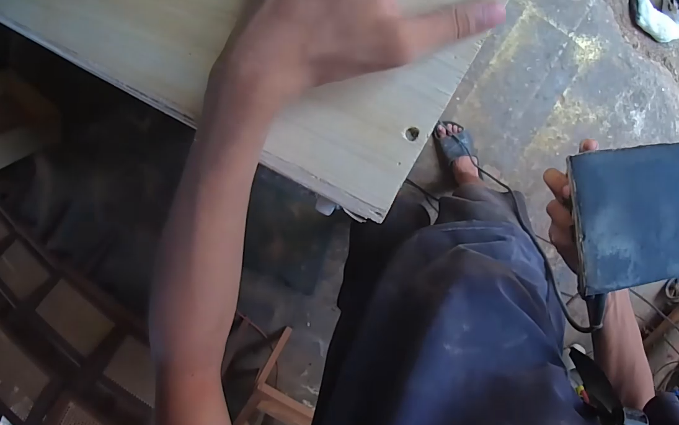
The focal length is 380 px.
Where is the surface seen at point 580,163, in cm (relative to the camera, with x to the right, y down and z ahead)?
(16.2, -3.6, 22.2)

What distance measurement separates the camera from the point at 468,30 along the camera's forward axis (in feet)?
0.53

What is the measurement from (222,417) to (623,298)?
0.42 metres

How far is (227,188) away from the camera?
0.20m

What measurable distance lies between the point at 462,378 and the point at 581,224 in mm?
168

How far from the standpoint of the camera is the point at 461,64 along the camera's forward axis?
18.4 cm

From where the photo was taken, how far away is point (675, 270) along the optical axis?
20.2cm

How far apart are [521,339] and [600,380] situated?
0.10 metres

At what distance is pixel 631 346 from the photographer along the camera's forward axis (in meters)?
0.31

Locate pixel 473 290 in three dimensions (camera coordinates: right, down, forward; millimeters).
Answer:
(137, 82, 371)

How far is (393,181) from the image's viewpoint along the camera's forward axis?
0.22 m

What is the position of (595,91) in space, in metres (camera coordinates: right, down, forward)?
(0.874, -0.447, 1.069)

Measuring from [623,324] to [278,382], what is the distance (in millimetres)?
1970

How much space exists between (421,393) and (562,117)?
4.039ft

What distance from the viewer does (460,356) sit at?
1.022ft

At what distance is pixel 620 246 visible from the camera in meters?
0.22

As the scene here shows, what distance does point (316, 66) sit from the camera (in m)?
0.17
